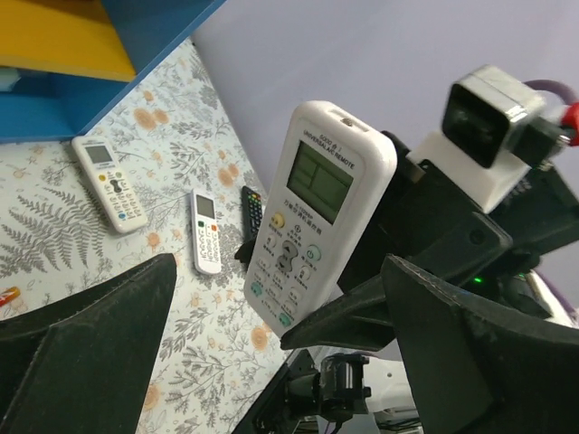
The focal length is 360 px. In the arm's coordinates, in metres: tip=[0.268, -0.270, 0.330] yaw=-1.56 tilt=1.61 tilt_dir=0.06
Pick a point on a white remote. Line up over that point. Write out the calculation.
White remote: pixel (336, 167)
Going straight down, the gripper lands: left of the picture
Offset right in the picture ~ -0.013 m (as if seen from straight overhead; perspective puts the point's pixel right of the landing spot)
Offset up in the picture ~ 0.023 m
Picture right, in the arm's axes = (cos(yaw), sin(yaw)) = (cos(-1.56), sin(-1.56)) = (0.011, -1.000)
Picture up, in the arm's axes = (-sin(yaw), cos(yaw)) = (1.000, 0.011)
Move = offset right * picture right + offset up * picture up = -0.013 * (0.011, -1.000) + 0.023 * (1.000, 0.011) = (0.023, 0.013) m
Target = tip + move = (0.268, -0.270) + (0.023, 0.013) = (0.291, -0.257) m
Distance to move = sqrt(0.023**2 + 0.013**2) = 0.026 m
Lined up to begin with (within 0.02 m)? 0.026 >= 0.02, so no
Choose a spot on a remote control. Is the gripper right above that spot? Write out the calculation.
Remote control: pixel (205, 232)
Going straight down, the gripper lands: left of the picture
Offset right in the picture ~ 0.162 m
Offset up in the picture ~ 0.274 m
Picture right, in the arm's axes = (cos(yaw), sin(yaw)) = (cos(-1.56), sin(-1.56)) = (0.011, -1.000)
Picture up, in the arm's axes = (-sin(yaw), cos(yaw)) = (1.000, 0.011)
Move = offset right * picture right + offset up * picture up = 0.162 * (0.011, -1.000) + 0.274 * (1.000, 0.011) = (0.276, -0.159) m
Target = tip + move = (0.268, -0.270) + (0.276, -0.159) = (0.544, -0.429) m
Distance to move = sqrt(0.276**2 + (-0.159)**2) = 0.319 m
Lined up (within 0.02 m)? 0.319 >= 0.02, so no
